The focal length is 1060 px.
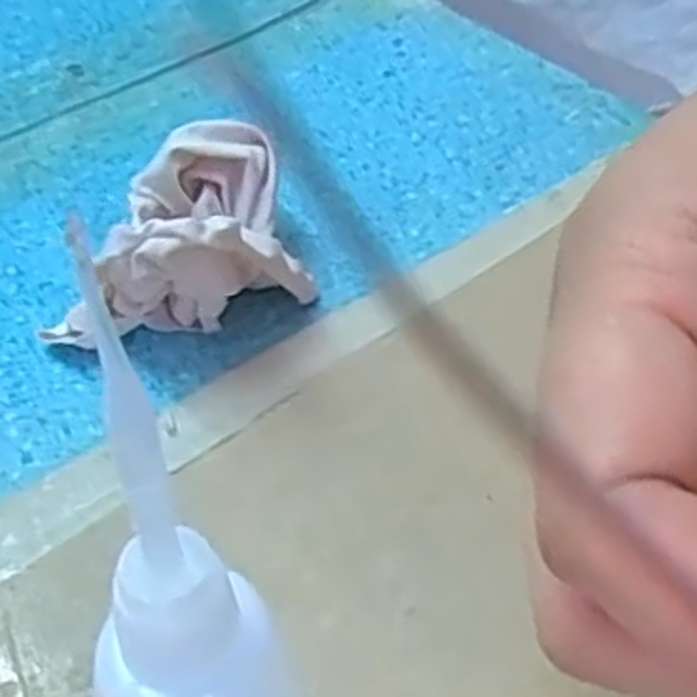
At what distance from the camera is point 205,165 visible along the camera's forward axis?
25.7 centimetres

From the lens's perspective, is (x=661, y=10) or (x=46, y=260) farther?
(x=661, y=10)

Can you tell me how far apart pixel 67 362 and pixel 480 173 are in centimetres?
12.7

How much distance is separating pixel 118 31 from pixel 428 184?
135 mm

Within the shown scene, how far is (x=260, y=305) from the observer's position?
0.872 ft

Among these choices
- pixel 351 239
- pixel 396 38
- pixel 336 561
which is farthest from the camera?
pixel 396 38

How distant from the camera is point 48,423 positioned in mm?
240

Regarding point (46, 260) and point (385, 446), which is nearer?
point (385, 446)

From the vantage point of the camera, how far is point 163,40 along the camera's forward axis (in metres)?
0.354

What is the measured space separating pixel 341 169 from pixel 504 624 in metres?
0.149

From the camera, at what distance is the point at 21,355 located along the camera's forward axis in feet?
0.836

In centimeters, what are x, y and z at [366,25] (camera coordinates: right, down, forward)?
(0.6, -11.0, 36.2)

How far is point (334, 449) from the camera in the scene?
0.755ft

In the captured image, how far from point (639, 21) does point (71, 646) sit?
1.795 feet

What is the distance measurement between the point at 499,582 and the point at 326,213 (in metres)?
0.122

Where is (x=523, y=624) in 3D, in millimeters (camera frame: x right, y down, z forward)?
(33, 52, 200)

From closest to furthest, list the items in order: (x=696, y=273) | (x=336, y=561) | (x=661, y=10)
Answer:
(x=696, y=273), (x=336, y=561), (x=661, y=10)

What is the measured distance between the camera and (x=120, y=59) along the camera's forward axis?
0.348m

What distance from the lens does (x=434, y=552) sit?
0.693ft

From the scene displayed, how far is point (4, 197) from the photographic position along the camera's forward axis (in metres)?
0.299

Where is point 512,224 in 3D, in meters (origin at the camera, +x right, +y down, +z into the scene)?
(0.044, -0.033, 0.285)

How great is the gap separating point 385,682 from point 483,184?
15.1cm

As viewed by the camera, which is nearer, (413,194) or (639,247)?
(639,247)
